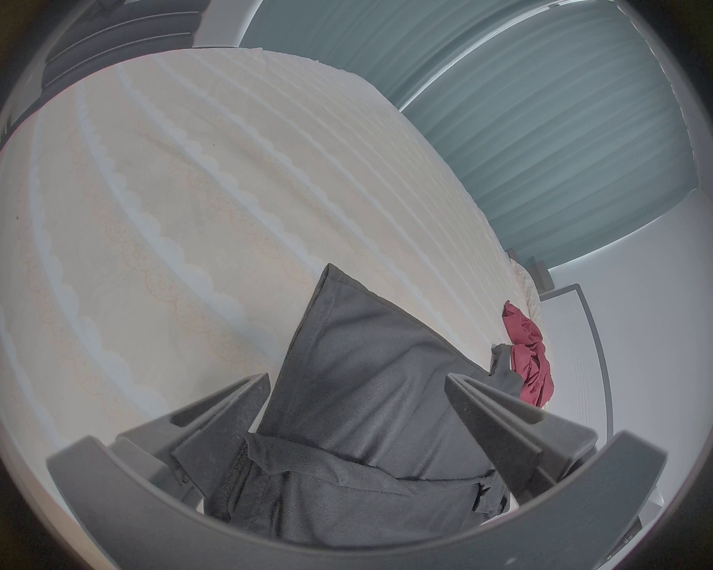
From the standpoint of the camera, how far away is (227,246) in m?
0.124

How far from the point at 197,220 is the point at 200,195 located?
0.026 metres

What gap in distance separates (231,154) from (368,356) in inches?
9.24

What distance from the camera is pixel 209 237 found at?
117 mm

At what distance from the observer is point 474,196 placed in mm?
1210

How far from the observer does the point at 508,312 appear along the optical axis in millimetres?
522

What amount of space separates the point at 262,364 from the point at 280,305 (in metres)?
0.044

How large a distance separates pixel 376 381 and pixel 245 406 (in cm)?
11.6

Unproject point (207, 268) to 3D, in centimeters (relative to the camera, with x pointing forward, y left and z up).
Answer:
(11.1, 10.2, 1.1)

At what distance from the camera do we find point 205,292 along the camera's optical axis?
0.106 metres

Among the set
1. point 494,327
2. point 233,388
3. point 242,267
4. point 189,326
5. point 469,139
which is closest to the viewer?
point 233,388

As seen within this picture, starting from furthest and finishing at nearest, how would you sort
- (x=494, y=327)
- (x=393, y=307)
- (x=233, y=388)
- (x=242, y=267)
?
(x=494, y=327) > (x=393, y=307) > (x=242, y=267) > (x=233, y=388)

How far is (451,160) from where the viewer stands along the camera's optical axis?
1.100 m

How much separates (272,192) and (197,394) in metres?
0.174

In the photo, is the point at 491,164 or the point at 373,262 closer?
the point at 373,262

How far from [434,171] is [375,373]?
711 mm

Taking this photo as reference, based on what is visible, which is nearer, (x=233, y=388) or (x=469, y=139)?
(x=233, y=388)

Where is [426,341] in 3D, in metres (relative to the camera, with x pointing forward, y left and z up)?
(0.214, -0.082, -0.067)

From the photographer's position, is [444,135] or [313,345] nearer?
[313,345]

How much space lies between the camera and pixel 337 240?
195 mm

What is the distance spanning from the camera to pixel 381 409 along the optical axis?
150 mm

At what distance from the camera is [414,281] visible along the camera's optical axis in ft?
0.843

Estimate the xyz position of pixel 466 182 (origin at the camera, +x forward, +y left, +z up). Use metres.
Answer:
(1.165, -0.790, 0.737)
